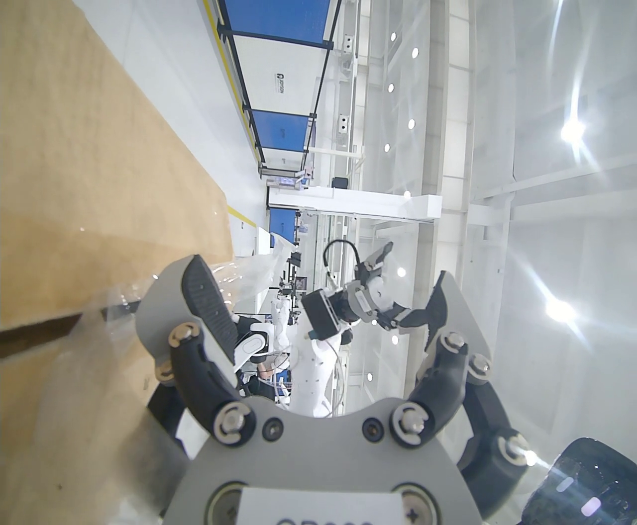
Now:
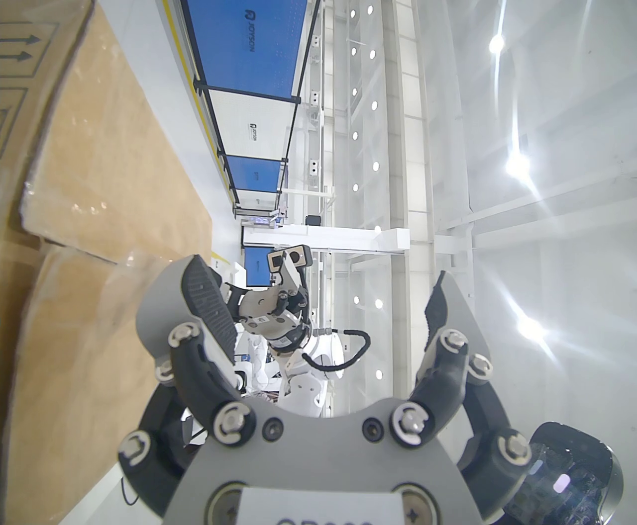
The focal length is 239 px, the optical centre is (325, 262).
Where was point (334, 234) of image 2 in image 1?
[361, 198]
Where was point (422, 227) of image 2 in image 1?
[456, 194]
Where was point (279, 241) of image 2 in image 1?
[304, 204]
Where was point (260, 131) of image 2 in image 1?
[287, 83]
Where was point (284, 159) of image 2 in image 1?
[313, 114]
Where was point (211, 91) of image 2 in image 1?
[236, 37]
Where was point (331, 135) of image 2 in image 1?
[364, 87]
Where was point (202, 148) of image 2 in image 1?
[227, 102]
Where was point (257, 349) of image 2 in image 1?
[279, 313]
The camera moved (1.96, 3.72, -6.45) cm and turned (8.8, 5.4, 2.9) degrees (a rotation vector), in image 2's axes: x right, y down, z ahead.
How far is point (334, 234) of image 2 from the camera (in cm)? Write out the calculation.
Same point in image 1: (361, 198)
Lens distortion: small
With the camera's turn undone = (361, 198) rotated by (-8.8, -5.4, -2.9) degrees = (335, 235)
Shift in x = 335 - 334 = 1 px, too small to triangulate
Estimated depth: about 631.8 cm
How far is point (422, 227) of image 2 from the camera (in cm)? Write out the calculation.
Same point in image 1: (456, 194)
Lens distortion: small
With the camera's turn undone = (456, 194) rotated by (-8.8, -5.4, -2.9) degrees = (422, 229)
Shift in y = 229 - 227 = 2 px, too small to triangulate
Estimated depth: about 562.4 cm
